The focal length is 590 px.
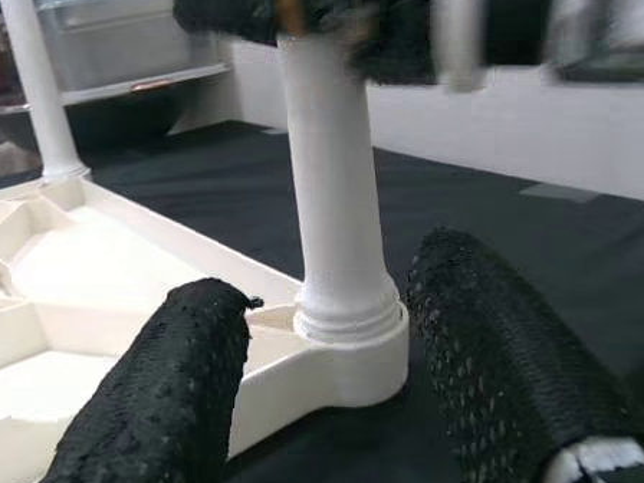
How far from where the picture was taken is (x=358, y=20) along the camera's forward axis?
0.20 meters

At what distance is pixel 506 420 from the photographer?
6.5 cm

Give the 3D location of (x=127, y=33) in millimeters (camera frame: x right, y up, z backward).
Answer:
(-281, 300, -830)

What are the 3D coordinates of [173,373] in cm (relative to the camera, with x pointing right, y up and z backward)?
(-1.7, -1.5, -6.7)

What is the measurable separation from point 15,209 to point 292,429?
397 mm

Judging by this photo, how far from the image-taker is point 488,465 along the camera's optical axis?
0.07 metres

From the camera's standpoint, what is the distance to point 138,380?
66 mm

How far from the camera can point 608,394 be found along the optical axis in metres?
0.06

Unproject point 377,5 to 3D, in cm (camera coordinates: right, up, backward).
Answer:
(1.8, 7.9, -19.7)

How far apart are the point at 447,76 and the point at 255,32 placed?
0.07 metres

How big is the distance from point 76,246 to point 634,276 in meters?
0.42

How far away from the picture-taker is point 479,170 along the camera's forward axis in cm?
61.3

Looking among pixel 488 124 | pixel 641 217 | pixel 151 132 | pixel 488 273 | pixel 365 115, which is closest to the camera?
pixel 488 273

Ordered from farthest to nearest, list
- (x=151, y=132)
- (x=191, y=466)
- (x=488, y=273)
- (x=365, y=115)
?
(x=151, y=132) → (x=365, y=115) → (x=488, y=273) → (x=191, y=466)

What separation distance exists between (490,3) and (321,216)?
4.26 inches

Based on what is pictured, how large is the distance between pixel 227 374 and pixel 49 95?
0.60 metres

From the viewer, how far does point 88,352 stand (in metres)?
0.33

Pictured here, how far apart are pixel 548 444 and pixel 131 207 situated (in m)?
0.48

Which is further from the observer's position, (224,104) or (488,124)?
(224,104)

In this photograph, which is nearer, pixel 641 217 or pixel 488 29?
pixel 488 29

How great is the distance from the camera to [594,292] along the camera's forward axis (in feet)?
1.20

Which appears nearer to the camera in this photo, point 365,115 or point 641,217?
point 365,115

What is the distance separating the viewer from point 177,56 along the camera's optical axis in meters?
0.88
